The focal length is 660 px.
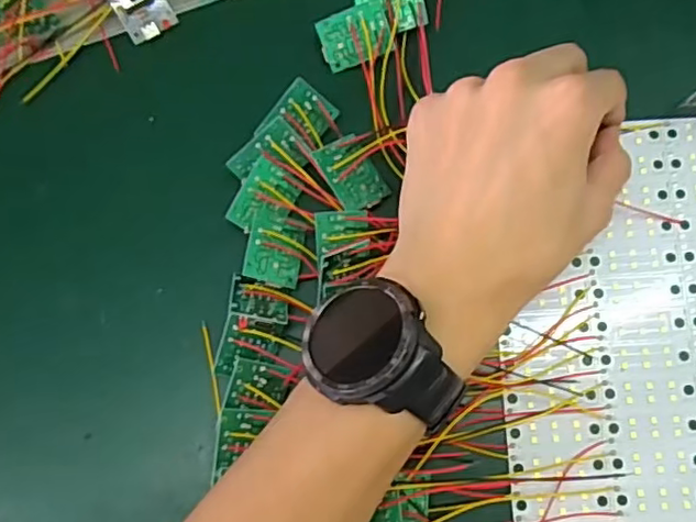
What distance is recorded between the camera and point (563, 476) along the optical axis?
291 mm

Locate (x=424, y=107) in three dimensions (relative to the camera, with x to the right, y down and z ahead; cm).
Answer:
(3.4, -6.5, 28.5)

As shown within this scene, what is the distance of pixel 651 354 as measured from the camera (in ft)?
0.996

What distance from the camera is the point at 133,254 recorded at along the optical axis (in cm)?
33.3

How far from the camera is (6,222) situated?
1.110 feet

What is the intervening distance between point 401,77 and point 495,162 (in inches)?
4.17

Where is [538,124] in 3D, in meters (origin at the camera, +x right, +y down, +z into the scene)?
(0.072, -0.051, 0.249)

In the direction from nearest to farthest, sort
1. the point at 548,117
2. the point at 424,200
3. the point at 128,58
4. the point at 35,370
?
1. the point at 548,117
2. the point at 424,200
3. the point at 35,370
4. the point at 128,58

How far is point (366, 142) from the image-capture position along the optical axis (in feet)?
1.083

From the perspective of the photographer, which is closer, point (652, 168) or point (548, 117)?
point (548, 117)

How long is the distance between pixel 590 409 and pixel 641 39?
0.627ft

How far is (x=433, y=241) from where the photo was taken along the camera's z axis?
0.868 ft

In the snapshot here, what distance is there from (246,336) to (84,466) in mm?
98

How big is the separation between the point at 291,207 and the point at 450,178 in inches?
3.60

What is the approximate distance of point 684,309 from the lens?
30.8 cm

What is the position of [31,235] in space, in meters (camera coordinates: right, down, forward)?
(-0.155, -0.012, 0.335)

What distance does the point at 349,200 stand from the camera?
0.317 m

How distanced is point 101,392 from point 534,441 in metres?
0.204

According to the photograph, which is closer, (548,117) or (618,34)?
(548,117)

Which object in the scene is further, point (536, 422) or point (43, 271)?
point (43, 271)

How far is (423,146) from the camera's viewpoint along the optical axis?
28.1 centimetres

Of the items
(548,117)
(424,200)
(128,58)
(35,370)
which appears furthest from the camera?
(128,58)

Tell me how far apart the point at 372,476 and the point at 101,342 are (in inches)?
6.12
